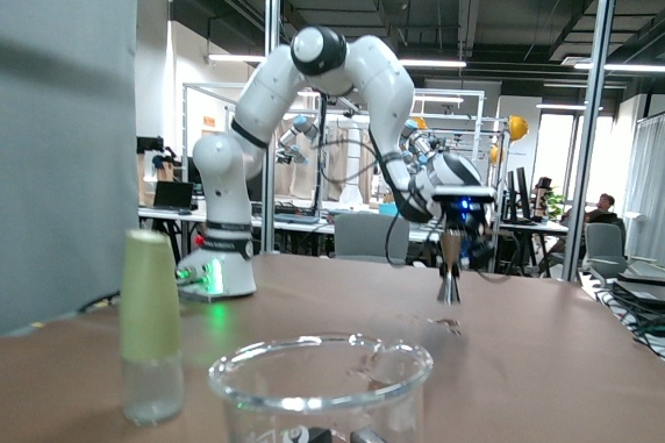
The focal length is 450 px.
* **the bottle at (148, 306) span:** 243 mm.
